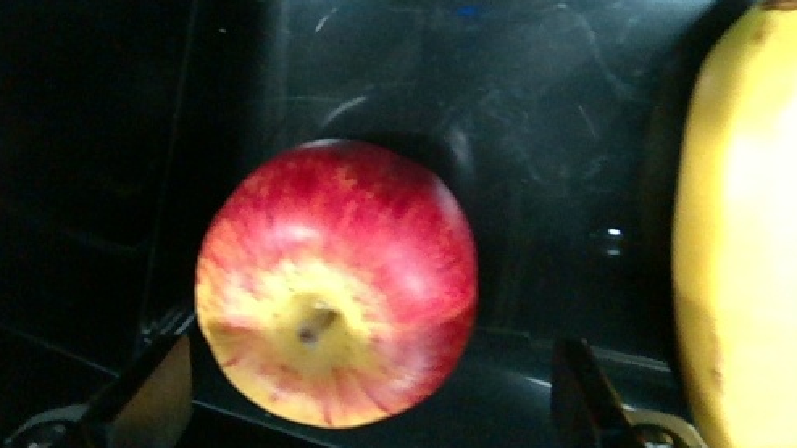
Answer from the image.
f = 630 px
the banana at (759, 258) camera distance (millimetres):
158
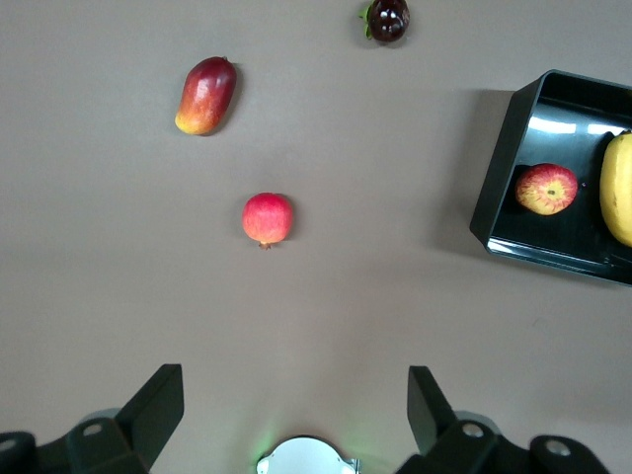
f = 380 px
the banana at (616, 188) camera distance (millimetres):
553
